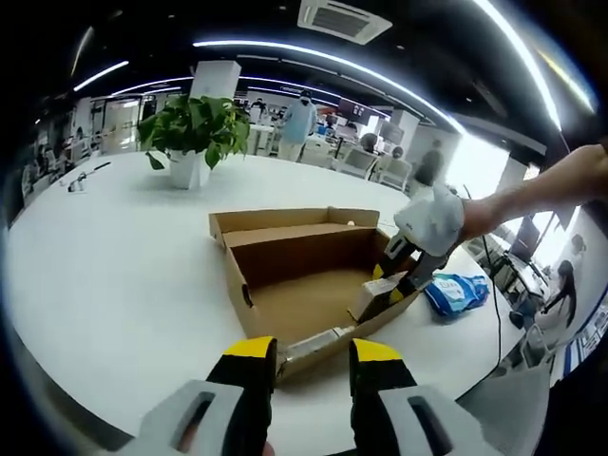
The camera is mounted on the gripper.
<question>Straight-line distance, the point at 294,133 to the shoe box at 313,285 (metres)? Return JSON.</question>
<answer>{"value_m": 2.60}</answer>
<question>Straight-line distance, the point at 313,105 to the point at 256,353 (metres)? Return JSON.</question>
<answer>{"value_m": 2.91}</answer>
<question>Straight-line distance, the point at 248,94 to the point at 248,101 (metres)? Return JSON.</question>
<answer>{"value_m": 0.25}</answer>
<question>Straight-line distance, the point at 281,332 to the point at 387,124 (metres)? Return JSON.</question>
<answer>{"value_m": 3.77}</answer>
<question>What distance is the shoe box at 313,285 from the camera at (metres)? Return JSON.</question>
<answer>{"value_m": 0.34}</answer>
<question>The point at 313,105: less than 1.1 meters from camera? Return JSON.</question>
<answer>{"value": false}</answer>
